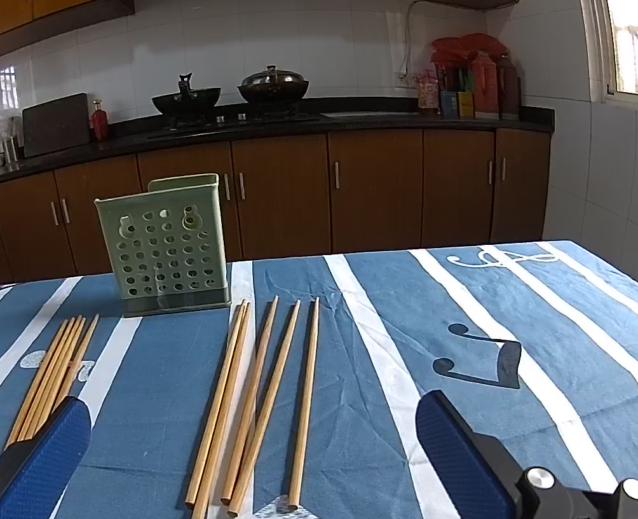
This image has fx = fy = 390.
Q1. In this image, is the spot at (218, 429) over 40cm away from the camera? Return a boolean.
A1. false

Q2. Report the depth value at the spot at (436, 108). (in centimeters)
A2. ~201.6cm

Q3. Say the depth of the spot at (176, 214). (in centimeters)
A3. ~39.1cm

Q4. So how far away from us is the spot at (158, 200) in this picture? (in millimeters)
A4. ~377mm

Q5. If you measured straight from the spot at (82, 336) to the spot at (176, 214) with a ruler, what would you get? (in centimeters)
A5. ~17.9cm

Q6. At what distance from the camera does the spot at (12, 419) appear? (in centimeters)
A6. ~24.6cm

